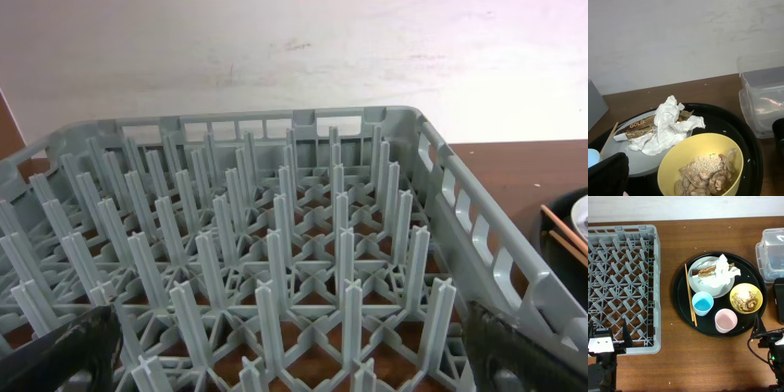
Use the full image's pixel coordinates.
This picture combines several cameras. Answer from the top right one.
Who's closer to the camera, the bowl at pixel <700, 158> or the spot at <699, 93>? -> the bowl at pixel <700, 158>
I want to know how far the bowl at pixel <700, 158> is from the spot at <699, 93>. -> 10.6 inches
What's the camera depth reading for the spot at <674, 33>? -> 22.3 inches
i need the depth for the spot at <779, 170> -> 9.9 inches
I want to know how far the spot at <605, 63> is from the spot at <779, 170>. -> 24.5 inches
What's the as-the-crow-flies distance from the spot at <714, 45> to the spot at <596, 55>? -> 15.8 inches
